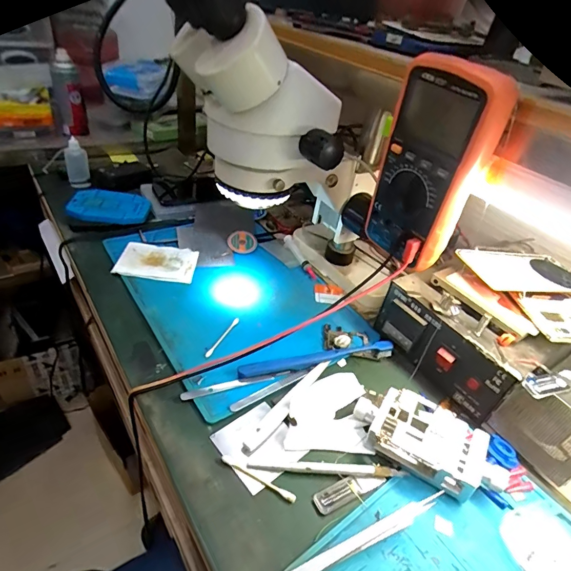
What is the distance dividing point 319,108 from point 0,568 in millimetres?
1186

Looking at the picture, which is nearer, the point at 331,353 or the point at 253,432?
the point at 253,432

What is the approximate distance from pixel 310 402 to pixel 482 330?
0.625 feet

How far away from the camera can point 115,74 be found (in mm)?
821

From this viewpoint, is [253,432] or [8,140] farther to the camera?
[8,140]

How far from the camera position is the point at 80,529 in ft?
3.19

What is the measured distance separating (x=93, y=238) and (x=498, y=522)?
1.958 ft

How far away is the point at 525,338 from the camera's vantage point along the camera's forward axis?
15.66 inches

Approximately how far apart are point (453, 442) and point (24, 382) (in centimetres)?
114.2

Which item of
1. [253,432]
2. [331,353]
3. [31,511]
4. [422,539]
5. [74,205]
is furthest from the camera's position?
[31,511]

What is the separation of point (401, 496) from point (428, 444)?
0.05 m

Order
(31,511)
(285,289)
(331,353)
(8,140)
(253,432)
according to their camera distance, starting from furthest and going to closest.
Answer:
1. (31,511)
2. (8,140)
3. (285,289)
4. (331,353)
5. (253,432)

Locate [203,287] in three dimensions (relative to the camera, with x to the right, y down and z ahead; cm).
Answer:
(-11.3, 0.2, 53.5)

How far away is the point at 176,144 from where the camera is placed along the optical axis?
2.764 ft

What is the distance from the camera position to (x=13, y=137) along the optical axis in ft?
2.41

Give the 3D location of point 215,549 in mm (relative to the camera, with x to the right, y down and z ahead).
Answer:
(-53, 201, 295)

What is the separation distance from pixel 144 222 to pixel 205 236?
102mm

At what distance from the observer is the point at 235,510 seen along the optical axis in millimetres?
317

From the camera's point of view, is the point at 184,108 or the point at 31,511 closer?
the point at 184,108

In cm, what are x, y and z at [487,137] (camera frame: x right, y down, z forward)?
(15.6, -11.5, 30.0)

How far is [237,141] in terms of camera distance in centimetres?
36.6

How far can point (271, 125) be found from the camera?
0.35m

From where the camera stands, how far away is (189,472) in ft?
1.10
